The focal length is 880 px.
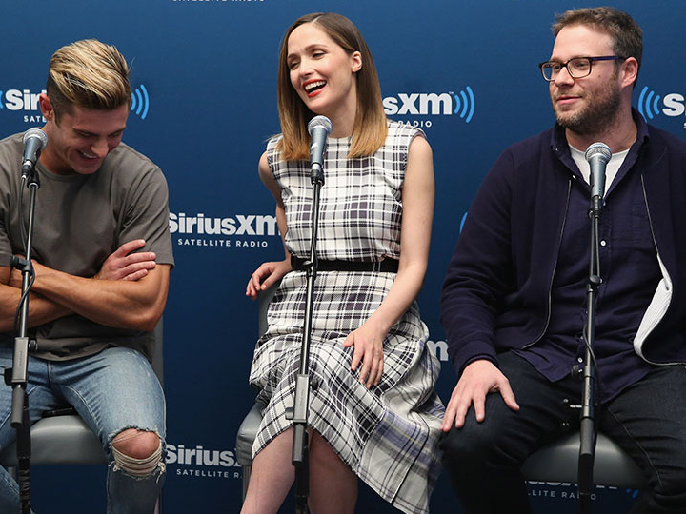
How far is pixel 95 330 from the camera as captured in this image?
258cm

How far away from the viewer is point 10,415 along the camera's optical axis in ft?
7.82

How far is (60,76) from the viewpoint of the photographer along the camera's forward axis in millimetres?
2428

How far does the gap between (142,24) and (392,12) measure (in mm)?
949

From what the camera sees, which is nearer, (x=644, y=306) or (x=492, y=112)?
(x=644, y=306)

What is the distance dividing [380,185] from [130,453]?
1.05m

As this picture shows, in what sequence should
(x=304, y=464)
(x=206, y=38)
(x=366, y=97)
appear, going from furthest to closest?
(x=206, y=38) > (x=366, y=97) > (x=304, y=464)

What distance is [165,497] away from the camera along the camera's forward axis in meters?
3.46

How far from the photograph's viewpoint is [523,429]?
7.46 ft

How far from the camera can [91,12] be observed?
334 cm

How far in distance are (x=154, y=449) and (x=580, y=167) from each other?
1.44 m

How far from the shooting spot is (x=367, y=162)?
2.65 m

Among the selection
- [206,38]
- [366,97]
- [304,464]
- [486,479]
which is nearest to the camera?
[304,464]

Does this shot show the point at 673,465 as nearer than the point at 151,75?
Yes

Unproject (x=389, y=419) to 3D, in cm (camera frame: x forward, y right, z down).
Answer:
(229, 12, 43)

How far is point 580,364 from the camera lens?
7.85 feet

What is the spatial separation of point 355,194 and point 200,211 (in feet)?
3.03

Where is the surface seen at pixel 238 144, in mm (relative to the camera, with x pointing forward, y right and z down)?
(3302, -393, -425)

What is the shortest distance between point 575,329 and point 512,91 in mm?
1045

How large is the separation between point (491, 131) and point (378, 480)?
4.67 feet

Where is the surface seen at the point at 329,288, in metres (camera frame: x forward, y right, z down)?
(2.62, -0.04, 0.10)

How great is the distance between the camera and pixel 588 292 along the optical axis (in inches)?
77.8

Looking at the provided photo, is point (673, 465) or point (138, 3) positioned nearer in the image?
point (673, 465)
